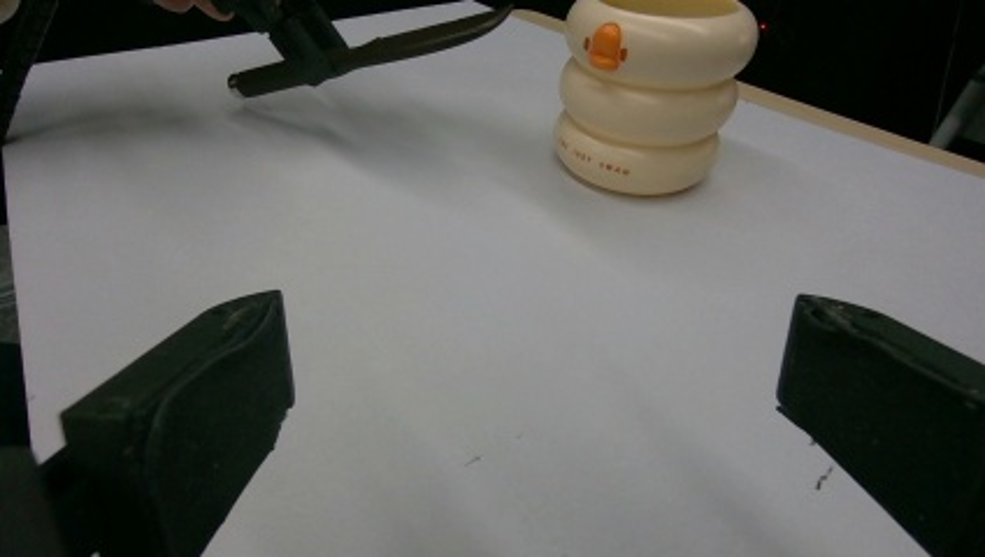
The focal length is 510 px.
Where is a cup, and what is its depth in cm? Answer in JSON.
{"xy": [651, 98], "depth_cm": 26.4}
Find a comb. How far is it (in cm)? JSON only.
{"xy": [384, 52], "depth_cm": 30.6}
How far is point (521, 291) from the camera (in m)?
0.24
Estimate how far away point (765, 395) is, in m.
0.20
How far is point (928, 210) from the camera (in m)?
0.30
